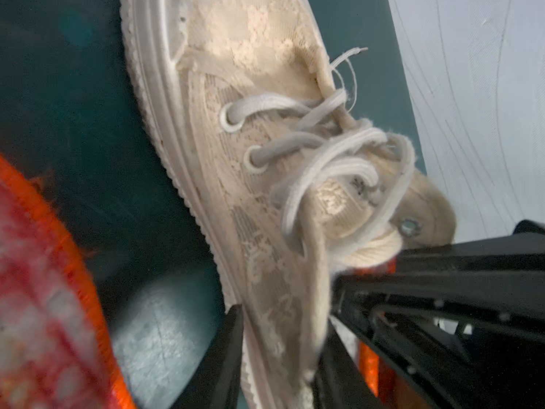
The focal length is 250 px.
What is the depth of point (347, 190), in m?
0.090
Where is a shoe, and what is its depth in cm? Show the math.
Pixel: (267, 153)
Edges: (185, 201), (378, 129)
Apparent size = sqrt((378 - 185)^2 + (201 - 129)^2) = 206 px
Real size: about 8.5 cm
Distance = focal length * real size / apparent size = 250 * 8.5 / 206 = 10.3 cm
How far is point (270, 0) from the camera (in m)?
0.114
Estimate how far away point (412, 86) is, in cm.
40.5
